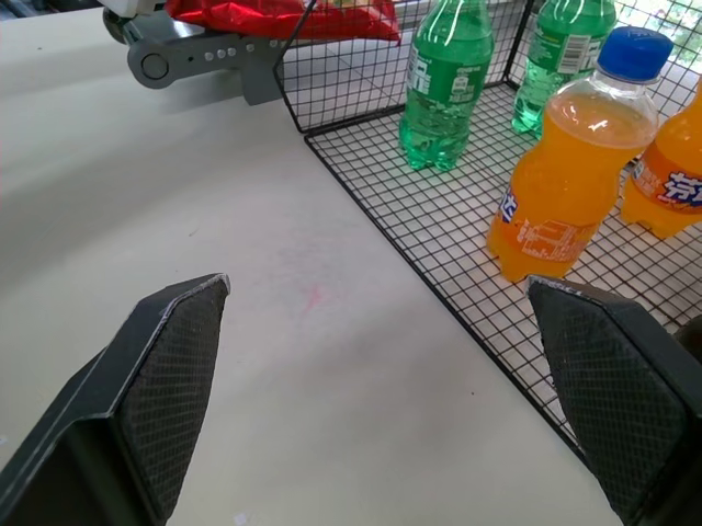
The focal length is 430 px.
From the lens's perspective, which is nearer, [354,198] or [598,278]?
[598,278]

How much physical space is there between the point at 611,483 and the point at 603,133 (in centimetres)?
20.0

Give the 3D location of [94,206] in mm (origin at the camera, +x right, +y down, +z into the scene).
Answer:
(-207, -46, 356)

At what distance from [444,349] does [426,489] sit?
0.088m

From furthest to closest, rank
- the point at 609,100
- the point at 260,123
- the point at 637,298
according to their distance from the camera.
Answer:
the point at 260,123 > the point at 637,298 > the point at 609,100

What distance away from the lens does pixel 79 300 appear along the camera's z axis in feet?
0.963

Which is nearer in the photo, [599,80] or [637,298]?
[599,80]

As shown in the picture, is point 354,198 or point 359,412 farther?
point 354,198

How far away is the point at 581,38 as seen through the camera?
0.354m

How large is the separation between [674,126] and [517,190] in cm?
13.6

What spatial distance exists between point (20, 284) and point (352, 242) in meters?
0.240

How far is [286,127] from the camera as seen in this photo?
0.438m

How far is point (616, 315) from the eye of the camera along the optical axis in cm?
7.2

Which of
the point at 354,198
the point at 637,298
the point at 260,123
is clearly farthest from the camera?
the point at 260,123

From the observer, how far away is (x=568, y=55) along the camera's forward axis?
0.367 m

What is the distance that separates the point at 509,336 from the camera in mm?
289

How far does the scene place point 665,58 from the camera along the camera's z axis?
19.9cm

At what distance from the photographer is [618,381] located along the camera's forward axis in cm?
6.9

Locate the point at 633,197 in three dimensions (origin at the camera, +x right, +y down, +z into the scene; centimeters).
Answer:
(22.7, -5.0, 33.4)

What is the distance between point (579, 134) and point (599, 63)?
36mm

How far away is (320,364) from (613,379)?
0.704 feet

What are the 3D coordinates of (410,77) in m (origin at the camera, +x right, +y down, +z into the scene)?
(0.053, -0.147, 0.343)

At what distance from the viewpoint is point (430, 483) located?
0.748ft
